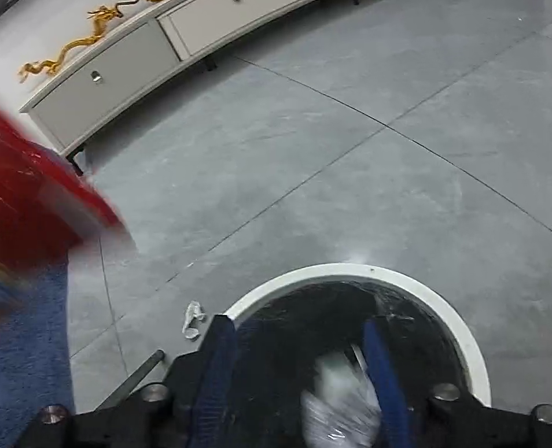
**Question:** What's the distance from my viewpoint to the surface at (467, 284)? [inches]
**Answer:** 20.0in

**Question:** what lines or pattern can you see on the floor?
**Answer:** thin dark seams between large tiles

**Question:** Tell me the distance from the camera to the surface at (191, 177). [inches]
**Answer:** 38.8in

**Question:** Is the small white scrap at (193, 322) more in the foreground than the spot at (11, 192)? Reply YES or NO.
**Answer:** NO

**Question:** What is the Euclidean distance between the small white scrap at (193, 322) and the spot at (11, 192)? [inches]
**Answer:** 24.5in

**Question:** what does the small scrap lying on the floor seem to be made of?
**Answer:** It looks like crumpled paper or tissue.

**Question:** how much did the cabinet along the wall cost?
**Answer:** The photo can't tell me what the cabinet cost.

